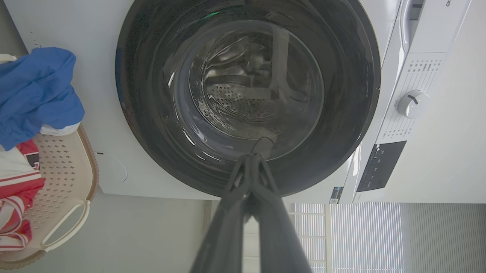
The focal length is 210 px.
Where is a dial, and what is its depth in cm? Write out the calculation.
Location: (412, 104)
Edge pixels: (405, 116), (419, 90)
Size in pixels = √((419 − 405)² + (116 − 90)²) = 30 px
Real size ≈ 6.0 cm
Distance = focal length × real size / size in pixels = 210 × 6.0 / 30 = 42.0 cm
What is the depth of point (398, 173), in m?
0.561
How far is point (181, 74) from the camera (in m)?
0.442
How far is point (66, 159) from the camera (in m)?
0.440
